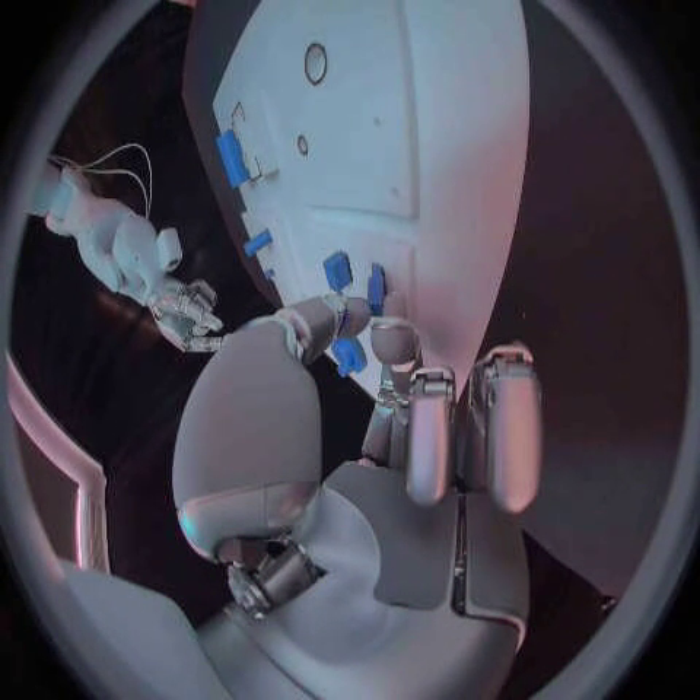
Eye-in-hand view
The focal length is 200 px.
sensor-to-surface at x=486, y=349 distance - 10.6 cm
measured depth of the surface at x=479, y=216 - 7.3 cm
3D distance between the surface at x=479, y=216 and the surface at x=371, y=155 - 6.3 cm
